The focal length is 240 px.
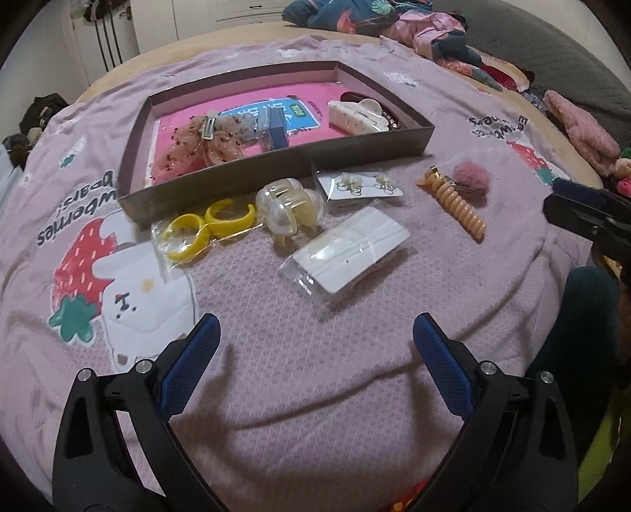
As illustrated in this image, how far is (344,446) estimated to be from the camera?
98 millimetres

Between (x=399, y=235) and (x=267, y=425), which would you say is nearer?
(x=267, y=425)

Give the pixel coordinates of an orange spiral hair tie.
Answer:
[458, 207]

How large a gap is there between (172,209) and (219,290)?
78mm

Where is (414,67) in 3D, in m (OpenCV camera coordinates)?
(0.237, -0.438, 0.418)

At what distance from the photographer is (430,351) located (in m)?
0.092

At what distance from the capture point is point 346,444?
99mm

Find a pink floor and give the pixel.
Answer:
[309, 139]

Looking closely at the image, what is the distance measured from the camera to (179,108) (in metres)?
0.264

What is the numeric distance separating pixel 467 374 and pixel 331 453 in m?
0.085

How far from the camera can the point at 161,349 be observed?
11.4 centimetres

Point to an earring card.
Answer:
[361,185]

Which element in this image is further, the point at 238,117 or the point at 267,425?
the point at 238,117

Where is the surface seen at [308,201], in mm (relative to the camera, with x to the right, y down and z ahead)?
(-4, -30, 143)

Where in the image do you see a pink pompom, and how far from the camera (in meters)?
(471, 179), 0.184 meters

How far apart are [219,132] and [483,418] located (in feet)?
0.838

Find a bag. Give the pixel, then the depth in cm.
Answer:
(197,232), 14.7 cm

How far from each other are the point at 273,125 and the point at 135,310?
18.2 centimetres

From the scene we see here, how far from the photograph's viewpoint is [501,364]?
0.122m

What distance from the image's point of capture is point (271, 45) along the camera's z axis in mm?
432

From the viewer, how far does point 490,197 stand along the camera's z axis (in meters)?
0.201
